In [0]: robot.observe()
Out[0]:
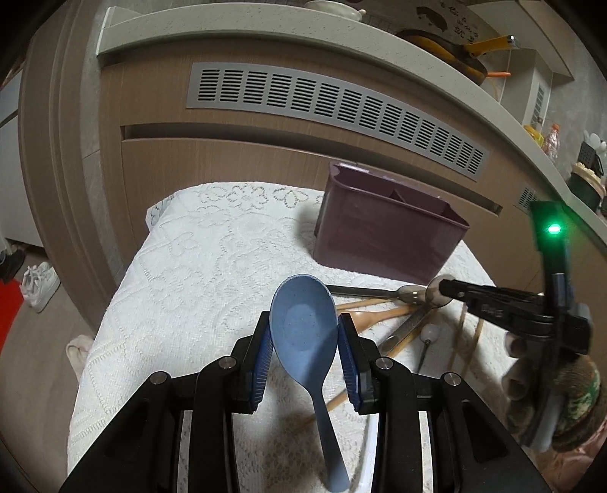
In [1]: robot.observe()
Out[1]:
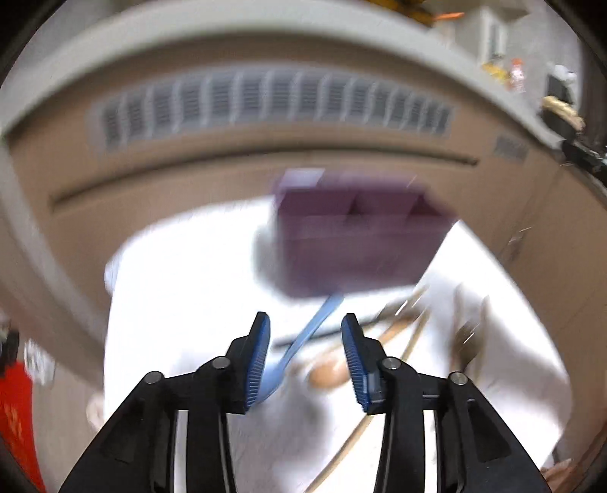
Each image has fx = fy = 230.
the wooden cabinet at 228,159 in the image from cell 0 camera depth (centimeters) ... 36
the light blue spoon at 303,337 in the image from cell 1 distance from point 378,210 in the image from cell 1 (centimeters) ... 17
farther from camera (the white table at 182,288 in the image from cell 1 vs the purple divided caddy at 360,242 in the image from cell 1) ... white table
